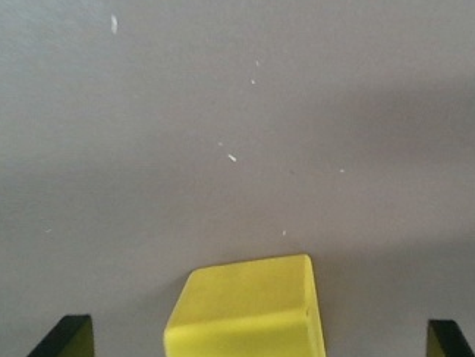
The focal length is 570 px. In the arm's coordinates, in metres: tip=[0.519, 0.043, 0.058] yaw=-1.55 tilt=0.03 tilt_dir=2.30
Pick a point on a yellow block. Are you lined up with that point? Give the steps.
Yellow block: at (245, 348)
Spot straight below the gripper: (273, 286)
Offset right in the image ≈ -0.008 m
Offset up in the image ≈ -0.014 m
Image right, in the arm's axes = (cos(yaw), sin(yaw)) = (cos(-1.55), sin(-1.55)) = (0.021, -1.000)
Image up, in the arm's axes = (-sin(yaw), cos(yaw)) = (1.000, 0.021)
Move = offset right · image right + offset up · image up = -0.008 · (0.021, -1.000) + (-0.014) · (1.000, 0.021) = (-0.014, 0.008) m
Target = tip + move = (0.519, 0.043) + (-0.014, 0.008) = (0.505, 0.051) m
Distance to move = √((-0.014)² + 0.008²) = 0.016 m
Lined up (within 0.02 m)? 0.016 < 0.02, so yes
